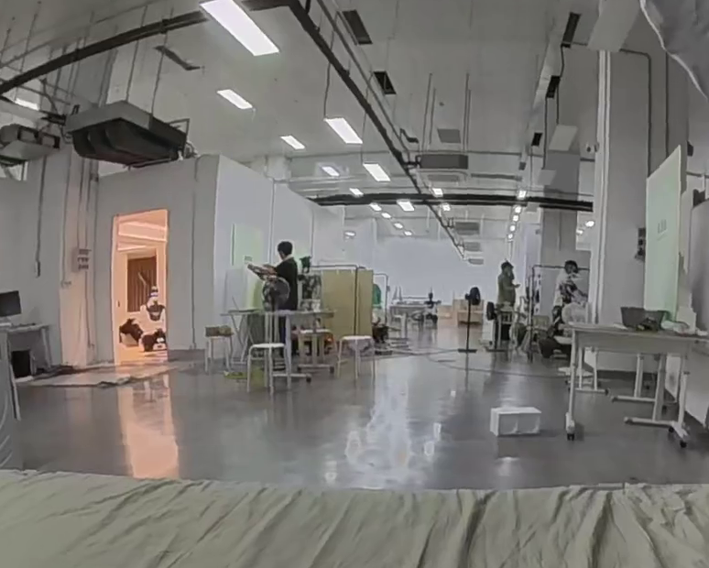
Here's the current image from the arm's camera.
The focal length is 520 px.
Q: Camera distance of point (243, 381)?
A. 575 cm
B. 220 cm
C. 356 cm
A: A. 575 cm
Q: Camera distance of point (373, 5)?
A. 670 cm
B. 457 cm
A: A. 670 cm
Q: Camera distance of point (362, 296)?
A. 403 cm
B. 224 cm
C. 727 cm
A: C. 727 cm
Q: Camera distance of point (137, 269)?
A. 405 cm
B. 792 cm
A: B. 792 cm
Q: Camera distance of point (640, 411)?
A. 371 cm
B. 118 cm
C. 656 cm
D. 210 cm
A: A. 371 cm
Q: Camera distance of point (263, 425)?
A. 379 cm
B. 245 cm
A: A. 379 cm
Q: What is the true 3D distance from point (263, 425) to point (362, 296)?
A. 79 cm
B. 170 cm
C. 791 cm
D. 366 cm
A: D. 366 cm
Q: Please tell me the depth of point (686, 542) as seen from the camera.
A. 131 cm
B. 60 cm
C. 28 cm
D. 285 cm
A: B. 60 cm
